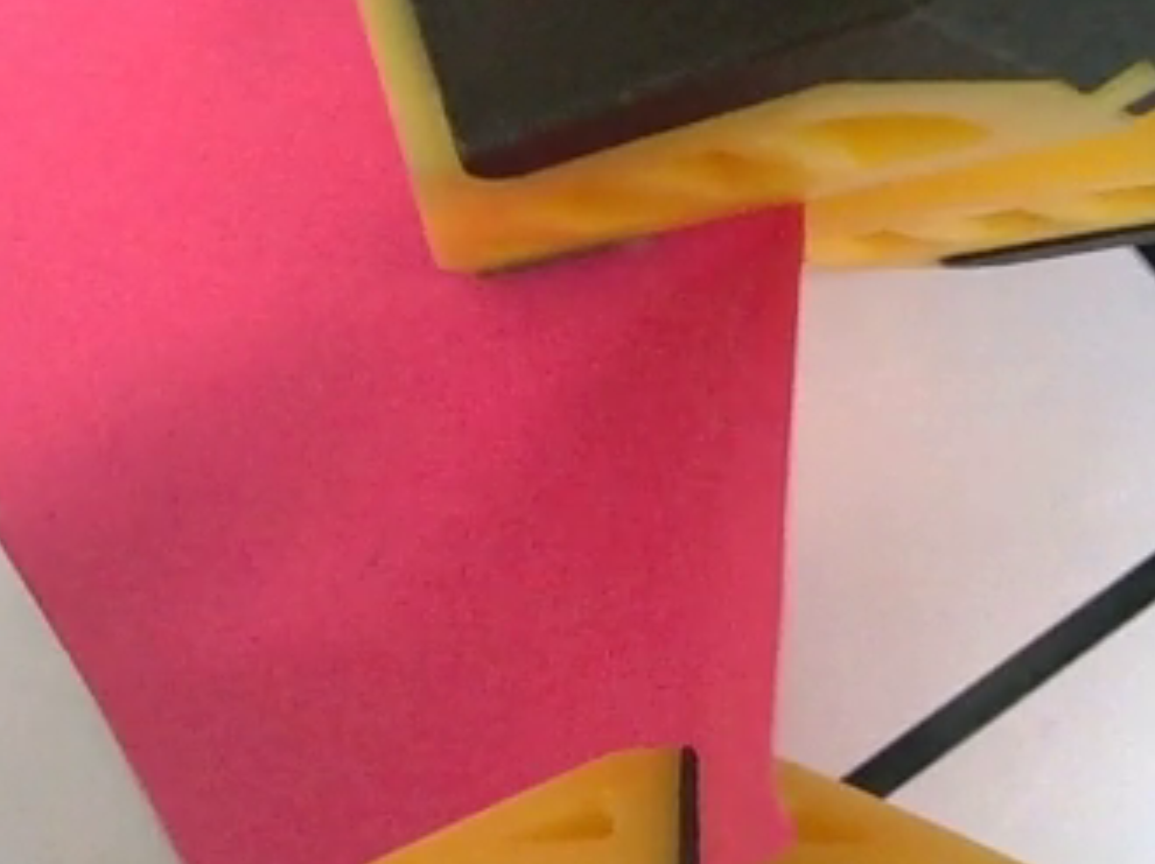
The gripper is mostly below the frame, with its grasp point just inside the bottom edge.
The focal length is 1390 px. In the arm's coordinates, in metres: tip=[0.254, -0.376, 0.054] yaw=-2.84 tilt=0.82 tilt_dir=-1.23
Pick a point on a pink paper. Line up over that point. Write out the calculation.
Pink paper: pixel (267, 281)
Spot straight below the gripper: (714, 829)
Error right in the image: about -0.050 m
Error up in the image: about 0.058 m
Image right, in the arm's axes = (cos(yaw), sin(yaw)) = (cos(-2.84), sin(-2.84)) = (-0.955, -0.297)
Image up, in the arm's axes = (-sin(yaw), cos(yaw)) = (0.297, -0.955)
Move = error right * image right + error up * image up = -0.050 * (-0.955, -0.297) + 0.058 * (0.297, -0.955) = (0.065, -0.041) m
New position = tip + move = (0.254, -0.376) + (0.065, -0.041) = (0.319, -0.417) m
Distance to move = sqrt(0.065^2 + (-0.041)^2) = 0.077 m
Lined up before moving (within 0.02 m)? 0.077 >= 0.02, so no
